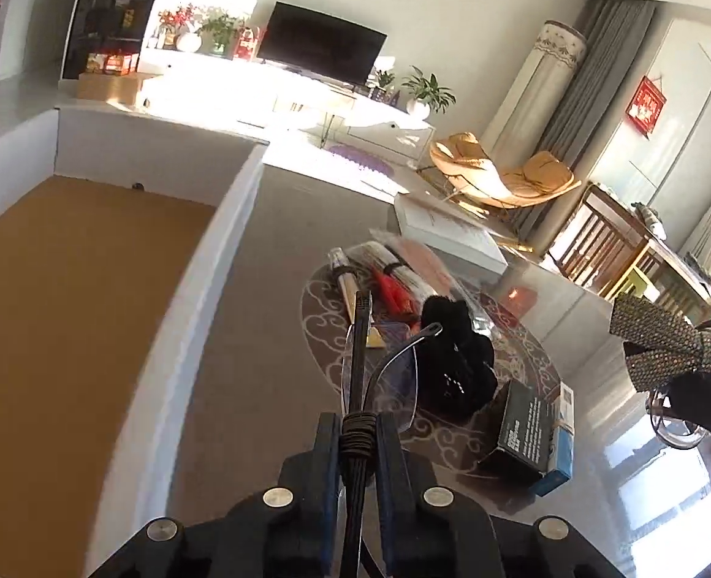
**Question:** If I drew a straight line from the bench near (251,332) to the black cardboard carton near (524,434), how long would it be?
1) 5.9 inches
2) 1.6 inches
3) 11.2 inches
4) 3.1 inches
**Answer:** 3

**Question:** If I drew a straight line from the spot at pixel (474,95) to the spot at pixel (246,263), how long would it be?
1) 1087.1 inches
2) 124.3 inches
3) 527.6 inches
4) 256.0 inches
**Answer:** 2

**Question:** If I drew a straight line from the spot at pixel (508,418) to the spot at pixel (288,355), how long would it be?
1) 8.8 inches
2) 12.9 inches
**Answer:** 1

